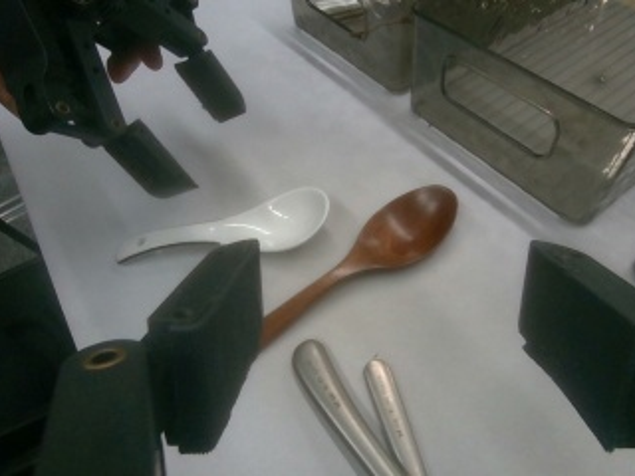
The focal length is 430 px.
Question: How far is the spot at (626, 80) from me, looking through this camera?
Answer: Approx. 0.304 meters

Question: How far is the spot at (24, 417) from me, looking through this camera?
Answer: Approx. 0.265 meters

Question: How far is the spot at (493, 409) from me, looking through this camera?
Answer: Approx. 0.193 meters

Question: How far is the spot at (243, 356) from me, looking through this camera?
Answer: Approx. 0.091 meters

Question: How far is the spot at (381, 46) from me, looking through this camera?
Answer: Approx. 0.307 meters

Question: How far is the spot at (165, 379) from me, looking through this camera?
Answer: Approx. 0.071 meters

